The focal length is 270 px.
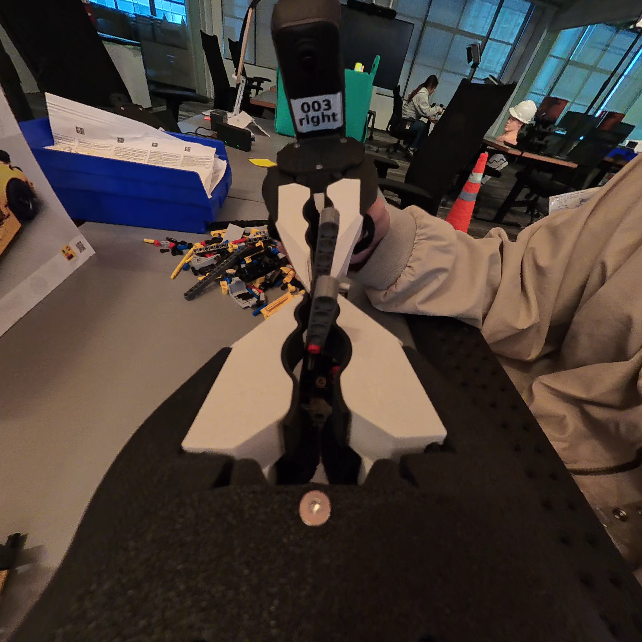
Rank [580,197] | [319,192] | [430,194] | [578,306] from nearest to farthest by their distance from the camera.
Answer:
[319,192]
[578,306]
[430,194]
[580,197]

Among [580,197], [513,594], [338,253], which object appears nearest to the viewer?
[513,594]

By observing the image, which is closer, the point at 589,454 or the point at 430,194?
the point at 589,454

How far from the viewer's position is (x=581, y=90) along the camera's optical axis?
482.6 centimetres

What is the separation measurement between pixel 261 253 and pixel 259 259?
14mm

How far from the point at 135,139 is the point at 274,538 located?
2.211 feet

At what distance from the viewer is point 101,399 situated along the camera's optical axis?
0.234m

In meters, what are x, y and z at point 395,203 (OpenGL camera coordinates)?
(0.289, 0.458, -1.050)

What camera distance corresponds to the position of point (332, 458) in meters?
0.223

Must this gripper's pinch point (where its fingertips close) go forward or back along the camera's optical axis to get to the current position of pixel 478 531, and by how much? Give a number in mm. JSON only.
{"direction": "back", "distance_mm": 106}

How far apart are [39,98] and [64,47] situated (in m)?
3.567

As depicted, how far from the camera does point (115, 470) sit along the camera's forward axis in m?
0.059

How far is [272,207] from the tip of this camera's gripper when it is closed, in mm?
91

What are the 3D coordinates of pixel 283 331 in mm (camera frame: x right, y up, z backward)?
(-15, -4, -103)

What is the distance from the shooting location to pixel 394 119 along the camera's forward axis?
14.825 ft

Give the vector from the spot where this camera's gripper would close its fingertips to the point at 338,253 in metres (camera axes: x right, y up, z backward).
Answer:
(0.011, 0.029, -0.020)

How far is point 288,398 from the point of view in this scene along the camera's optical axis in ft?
0.250

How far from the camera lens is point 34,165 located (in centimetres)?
29.8

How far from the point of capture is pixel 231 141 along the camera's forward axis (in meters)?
0.915

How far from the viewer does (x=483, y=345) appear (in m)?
0.340

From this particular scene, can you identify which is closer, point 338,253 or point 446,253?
point 338,253

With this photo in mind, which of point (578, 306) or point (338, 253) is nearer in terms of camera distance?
point (338, 253)

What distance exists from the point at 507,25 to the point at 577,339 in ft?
25.325

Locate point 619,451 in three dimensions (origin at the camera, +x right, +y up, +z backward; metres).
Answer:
(0.296, -0.129, -0.268)

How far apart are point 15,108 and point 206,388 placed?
762mm

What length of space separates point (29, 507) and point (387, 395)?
0.253 meters

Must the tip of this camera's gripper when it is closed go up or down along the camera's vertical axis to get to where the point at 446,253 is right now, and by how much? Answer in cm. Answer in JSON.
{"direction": "up", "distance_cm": 7.2}
